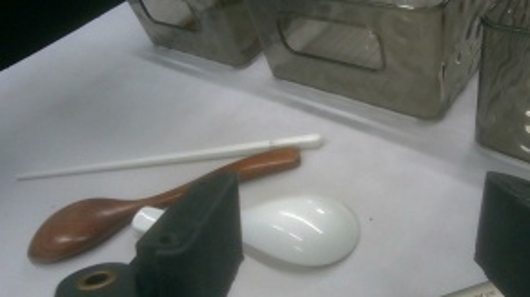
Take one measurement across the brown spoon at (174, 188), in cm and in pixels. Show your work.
True size ≈ 16.2 cm
Edges: (29, 247), (272, 149)
Size in pixels = √((272 − 29)² + (247 − 149)²) = 262 px
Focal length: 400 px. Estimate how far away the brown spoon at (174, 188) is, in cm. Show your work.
Depth = focal length × true size / size in pixels = 400 × 16.2 / 262 = 24.7 cm
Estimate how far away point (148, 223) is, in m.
0.236
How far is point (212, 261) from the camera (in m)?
0.080
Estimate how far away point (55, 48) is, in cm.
47.5
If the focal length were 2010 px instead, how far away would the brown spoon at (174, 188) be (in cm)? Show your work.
Depth = focal length × true size / size in pixels = 2010 × 16.2 / 262 = 124.3 cm
